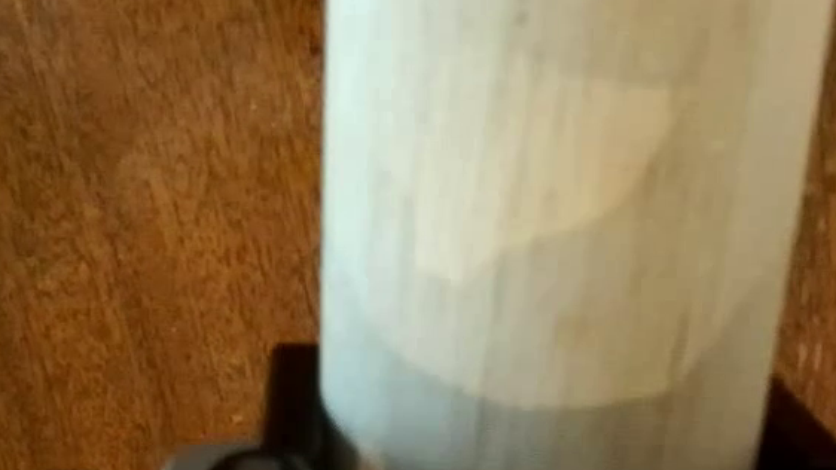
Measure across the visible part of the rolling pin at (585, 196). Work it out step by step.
True size ≈ 5.2 cm
Edges: (323, 190), (799, 202)
Apparent size = √((799 − 323)² + (202 − 190)²) = 476 px
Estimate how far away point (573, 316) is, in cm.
11.6
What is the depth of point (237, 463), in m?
0.12
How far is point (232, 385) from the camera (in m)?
0.29
